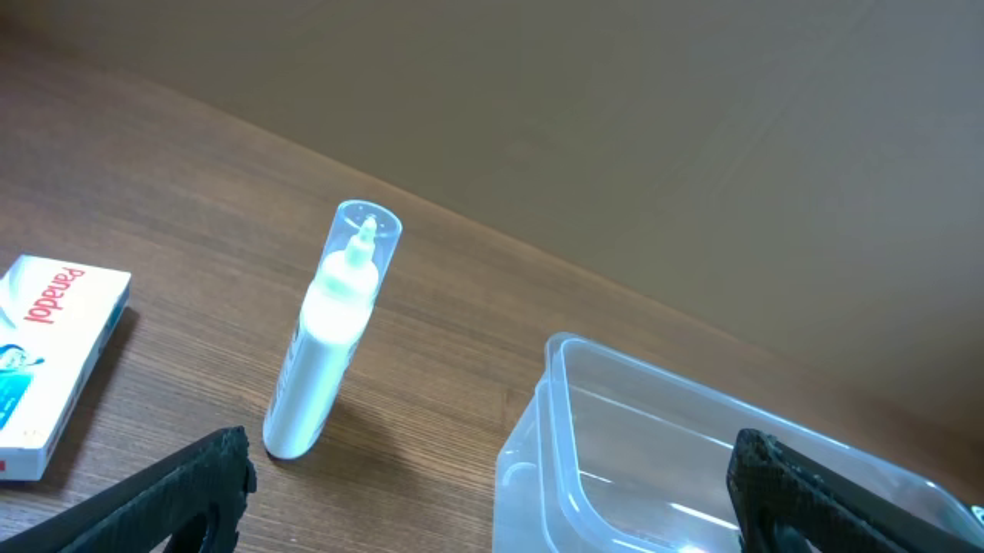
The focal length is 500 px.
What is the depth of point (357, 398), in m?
0.314
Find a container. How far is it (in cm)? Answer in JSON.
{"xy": [617, 452], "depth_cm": 31.3}
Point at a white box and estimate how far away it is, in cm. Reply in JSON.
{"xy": [63, 298], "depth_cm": 24.8}
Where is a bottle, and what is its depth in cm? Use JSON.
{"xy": [363, 237], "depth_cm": 22.1}
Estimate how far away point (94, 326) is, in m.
0.244
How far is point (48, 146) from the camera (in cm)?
38.1
